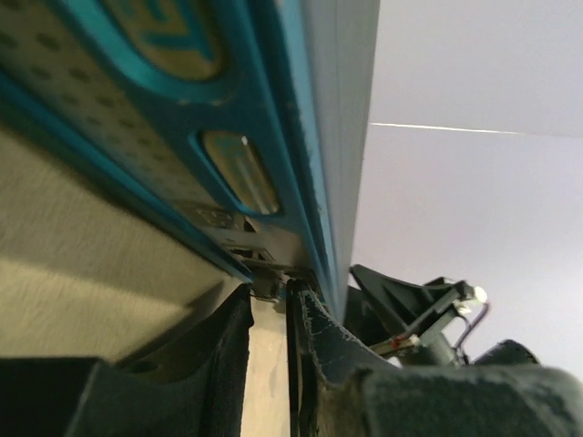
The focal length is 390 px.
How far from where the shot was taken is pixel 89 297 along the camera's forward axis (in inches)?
3.00

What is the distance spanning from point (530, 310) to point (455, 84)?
38.2cm

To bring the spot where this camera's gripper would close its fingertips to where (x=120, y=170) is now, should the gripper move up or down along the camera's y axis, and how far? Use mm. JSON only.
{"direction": "up", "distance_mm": 34}

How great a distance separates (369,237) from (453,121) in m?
0.260

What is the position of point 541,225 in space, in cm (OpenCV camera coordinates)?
(42.6, 1.2, 65.7)

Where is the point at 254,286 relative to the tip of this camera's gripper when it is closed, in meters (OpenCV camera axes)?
(-0.008, 0.002, 0.010)

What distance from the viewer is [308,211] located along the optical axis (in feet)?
0.206

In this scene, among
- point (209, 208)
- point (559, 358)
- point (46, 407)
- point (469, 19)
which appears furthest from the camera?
point (559, 358)

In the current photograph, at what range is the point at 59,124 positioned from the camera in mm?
56

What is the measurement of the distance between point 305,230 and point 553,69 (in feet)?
2.140

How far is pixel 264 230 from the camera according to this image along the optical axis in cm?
9.2

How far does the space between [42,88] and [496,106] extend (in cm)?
72.9

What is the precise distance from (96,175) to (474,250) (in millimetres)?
688

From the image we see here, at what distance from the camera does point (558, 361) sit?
1.912 feet

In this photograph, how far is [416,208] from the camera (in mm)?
707

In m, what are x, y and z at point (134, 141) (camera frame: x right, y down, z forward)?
(-0.023, -0.011, 0.058)

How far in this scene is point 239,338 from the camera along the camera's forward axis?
4.02 inches

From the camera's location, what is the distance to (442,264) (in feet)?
2.174

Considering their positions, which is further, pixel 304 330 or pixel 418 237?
pixel 418 237

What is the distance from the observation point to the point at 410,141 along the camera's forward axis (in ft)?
2.491

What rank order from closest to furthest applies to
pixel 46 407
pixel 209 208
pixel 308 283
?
pixel 46 407 → pixel 209 208 → pixel 308 283

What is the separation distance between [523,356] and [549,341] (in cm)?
24.9

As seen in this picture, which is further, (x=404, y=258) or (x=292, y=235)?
(x=404, y=258)

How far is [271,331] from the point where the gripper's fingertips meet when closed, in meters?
0.122

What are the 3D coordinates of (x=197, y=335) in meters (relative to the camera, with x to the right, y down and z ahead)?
(-0.022, 0.028, 0.093)

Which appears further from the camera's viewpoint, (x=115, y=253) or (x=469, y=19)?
(x=469, y=19)

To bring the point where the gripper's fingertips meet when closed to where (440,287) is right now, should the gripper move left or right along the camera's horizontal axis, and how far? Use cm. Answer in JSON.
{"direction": "right", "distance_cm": 16.9}
